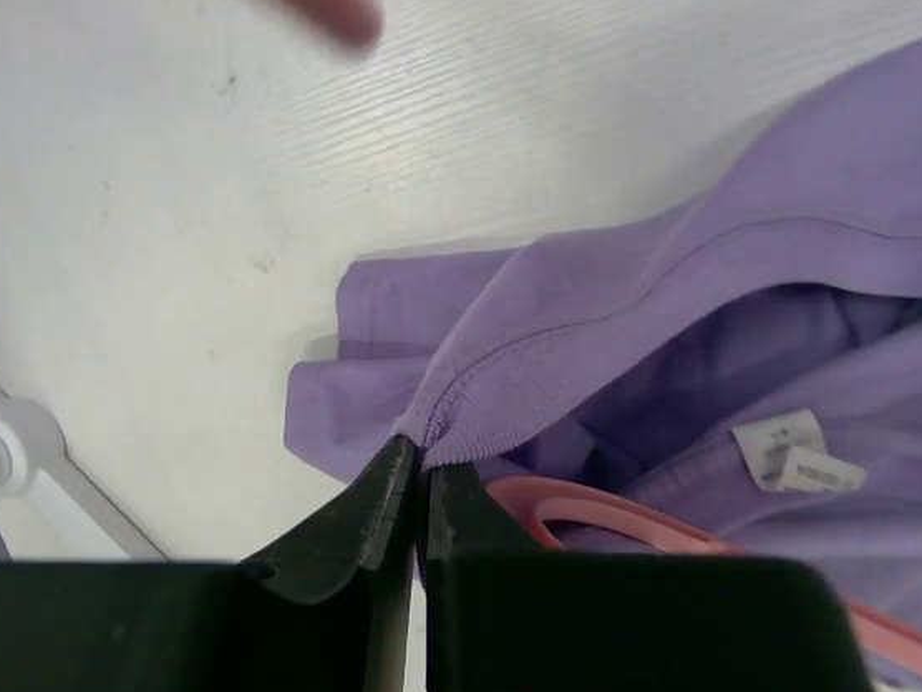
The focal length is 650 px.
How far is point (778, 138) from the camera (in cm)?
20.4
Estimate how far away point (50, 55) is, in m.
0.335
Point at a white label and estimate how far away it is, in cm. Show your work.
Position in the image: (808, 470)
Edge pixels: (784, 468), (865, 472)
Size in pixels = sqrt((865 - 784)**2 + (472 - 468)**2) = 81 px
True size ~ 2.4 cm
Distance from the camera = focal length * true size / size in pixels = 650 * 2.4 / 81 = 19.3 cm
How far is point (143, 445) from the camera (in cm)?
38.5
